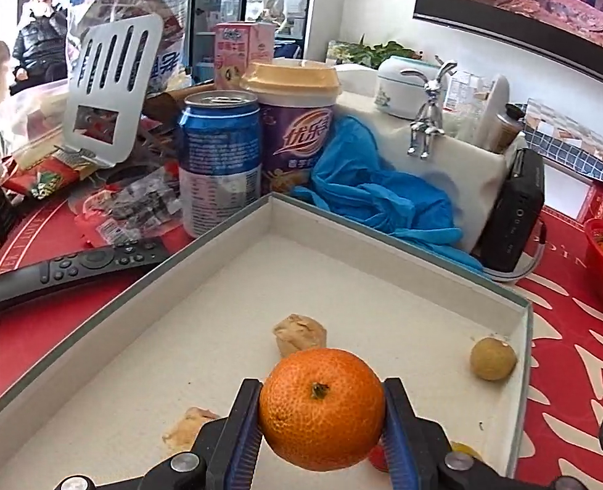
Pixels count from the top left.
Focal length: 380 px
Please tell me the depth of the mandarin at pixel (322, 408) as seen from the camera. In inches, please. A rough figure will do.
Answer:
4 in
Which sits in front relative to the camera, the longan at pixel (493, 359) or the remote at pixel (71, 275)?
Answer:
The longan
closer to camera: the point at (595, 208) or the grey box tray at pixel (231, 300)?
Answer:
The grey box tray at pixel (231, 300)
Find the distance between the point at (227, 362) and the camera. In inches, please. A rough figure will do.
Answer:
8 in
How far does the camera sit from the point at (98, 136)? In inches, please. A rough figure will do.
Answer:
12 in
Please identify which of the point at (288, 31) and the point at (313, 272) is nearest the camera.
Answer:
The point at (313, 272)
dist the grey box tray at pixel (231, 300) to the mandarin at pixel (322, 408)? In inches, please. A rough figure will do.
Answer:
6 in
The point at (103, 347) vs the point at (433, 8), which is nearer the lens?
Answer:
The point at (103, 347)
